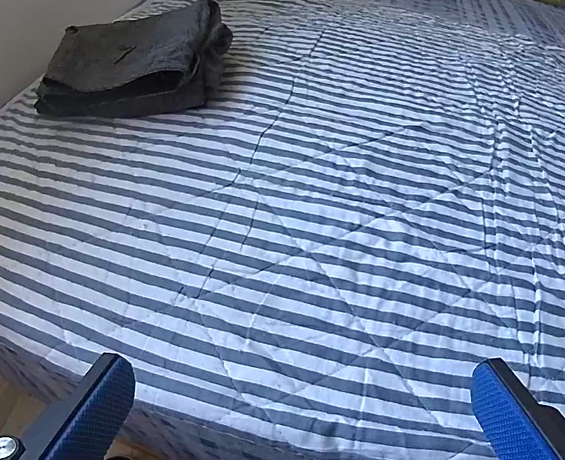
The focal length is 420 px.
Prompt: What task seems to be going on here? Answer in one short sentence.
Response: A folded dark cloth item is being handled or placed on a bed.

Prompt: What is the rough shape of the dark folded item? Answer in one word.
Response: Rectangular

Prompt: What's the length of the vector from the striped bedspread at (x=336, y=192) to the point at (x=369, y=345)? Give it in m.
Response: 0.181

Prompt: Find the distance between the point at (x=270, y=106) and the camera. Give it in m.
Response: 0.569

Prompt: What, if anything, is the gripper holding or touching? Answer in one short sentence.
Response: The gripper is open and does not appear to be holding anything.

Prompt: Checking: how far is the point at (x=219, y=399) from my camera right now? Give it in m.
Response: 0.297

